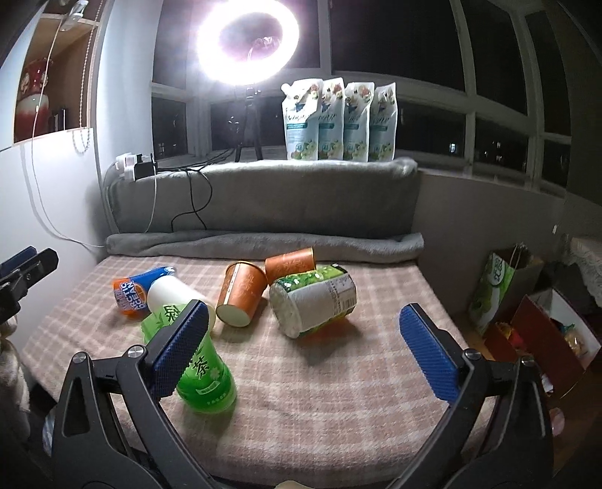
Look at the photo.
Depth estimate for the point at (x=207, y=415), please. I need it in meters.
Around 0.182 meters.
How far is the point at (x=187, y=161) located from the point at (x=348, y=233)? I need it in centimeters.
Around 98.0 centimeters.
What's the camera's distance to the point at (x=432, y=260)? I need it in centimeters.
I'd estimate 53.5 centimeters.
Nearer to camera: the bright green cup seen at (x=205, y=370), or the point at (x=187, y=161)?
The bright green cup seen at (x=205, y=370), I think.
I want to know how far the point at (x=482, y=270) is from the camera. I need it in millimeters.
Its depth is about 534 millimeters.
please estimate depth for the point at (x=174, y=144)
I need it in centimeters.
It's 105.3 centimeters away.
